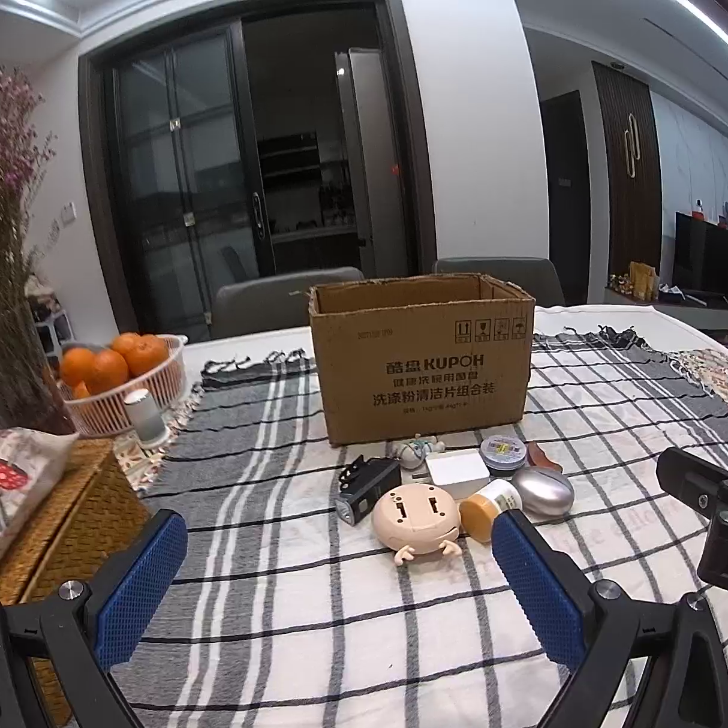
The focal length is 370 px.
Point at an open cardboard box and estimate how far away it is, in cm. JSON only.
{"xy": [423, 364], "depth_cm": 36.1}
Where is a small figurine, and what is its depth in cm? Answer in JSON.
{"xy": [418, 450], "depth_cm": 35.8}
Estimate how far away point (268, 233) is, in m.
1.522
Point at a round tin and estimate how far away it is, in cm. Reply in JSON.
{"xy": [504, 450], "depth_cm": 34.2}
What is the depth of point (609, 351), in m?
0.549
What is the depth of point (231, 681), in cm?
19.3
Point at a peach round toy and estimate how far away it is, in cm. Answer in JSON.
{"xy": [418, 519], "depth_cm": 26.5}
